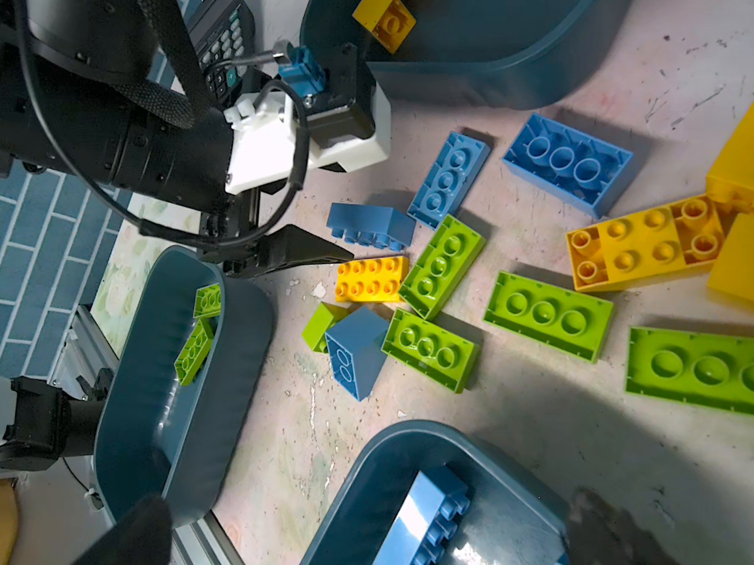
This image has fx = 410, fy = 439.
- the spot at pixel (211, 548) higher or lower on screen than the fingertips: lower
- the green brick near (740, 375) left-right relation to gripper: right
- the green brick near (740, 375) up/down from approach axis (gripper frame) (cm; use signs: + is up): -2.6
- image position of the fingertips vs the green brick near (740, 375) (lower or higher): lower
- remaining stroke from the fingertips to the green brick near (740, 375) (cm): 7.6
